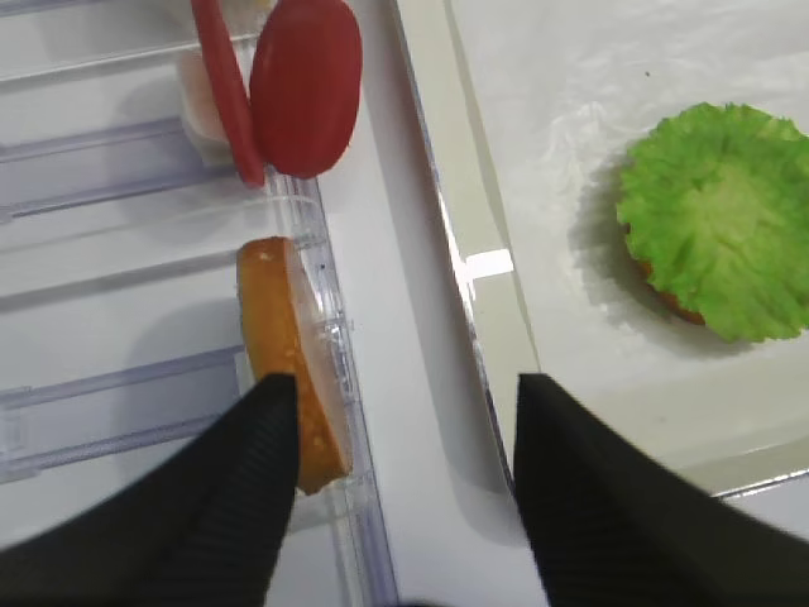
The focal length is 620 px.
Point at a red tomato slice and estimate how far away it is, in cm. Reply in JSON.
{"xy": [307, 66], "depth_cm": 25.7}
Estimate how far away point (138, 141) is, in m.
0.310
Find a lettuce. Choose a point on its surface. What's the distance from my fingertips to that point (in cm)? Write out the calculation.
Where the fingertips would meet: at (411, 417), depth ≈ 12.1 cm
Lettuce: at (714, 202), depth ≈ 29.8 cm
Forward = object depth − fingertip depth = 29.8 − 12.1 = 17.7 cm
Right of the fingertips ≈ 14.7 cm
Down from the fingertips ≈ -6.2 cm
Straight-line distance = √(forward² + right² + down²) = √(17.7² + 14.7² + (-6.2)²) = 23.8 cm
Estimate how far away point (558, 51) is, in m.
0.331
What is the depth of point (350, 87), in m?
0.249
